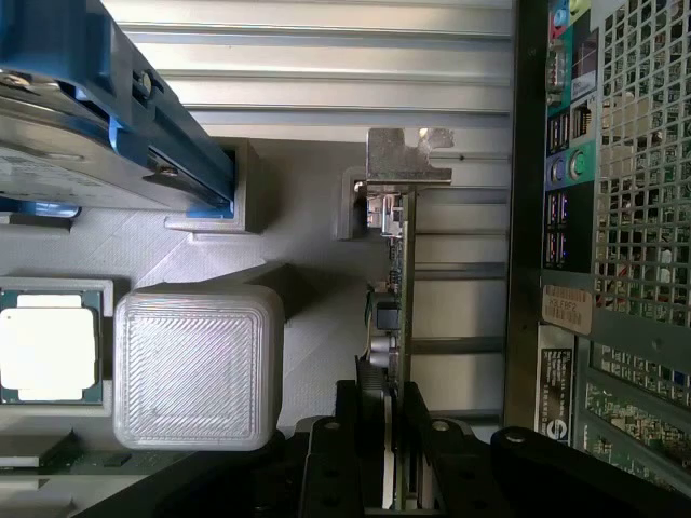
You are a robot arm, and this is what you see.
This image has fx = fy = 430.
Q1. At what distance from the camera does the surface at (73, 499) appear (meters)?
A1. ~0.207 m

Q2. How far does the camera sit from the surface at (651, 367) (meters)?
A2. ~0.144 m

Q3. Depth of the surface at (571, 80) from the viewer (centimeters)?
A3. ~17.9 cm

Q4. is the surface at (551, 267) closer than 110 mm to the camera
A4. No

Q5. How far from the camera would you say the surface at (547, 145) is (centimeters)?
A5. ~19.8 cm

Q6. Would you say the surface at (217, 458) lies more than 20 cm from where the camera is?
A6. No

